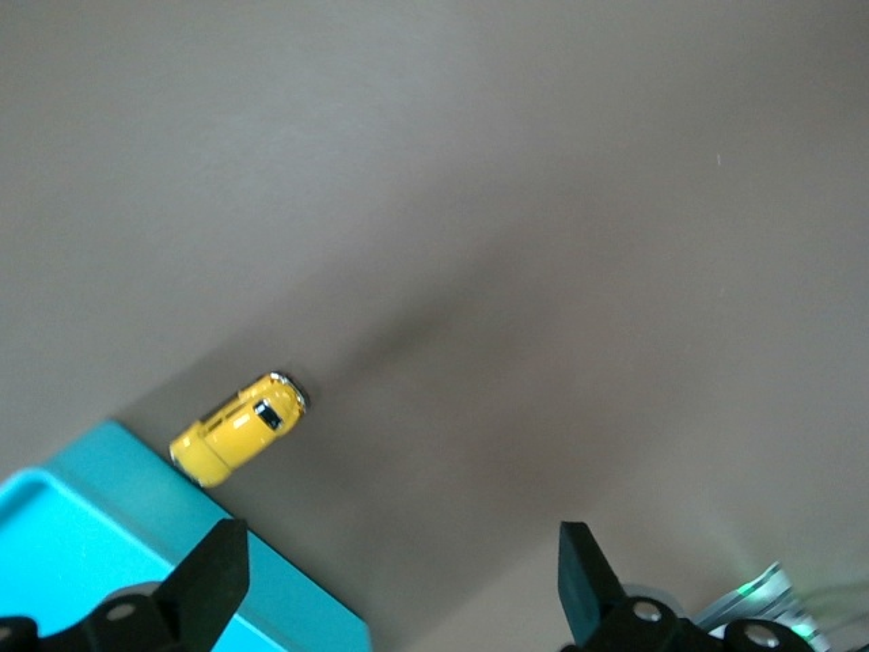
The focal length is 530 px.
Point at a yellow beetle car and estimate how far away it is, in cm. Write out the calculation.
Location: (269, 406)
Opposite edges: (183, 470), (298, 384)
Apparent span = √((298 - 183)² + (470 - 384)²) = 144 px
Real span ≈ 10.6 cm
Distance = focal length · real span / apparent span = 530 · 10.6 / 144 = 39.0 cm
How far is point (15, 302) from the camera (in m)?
0.37
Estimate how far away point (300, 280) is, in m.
0.40
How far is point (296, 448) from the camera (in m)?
0.44
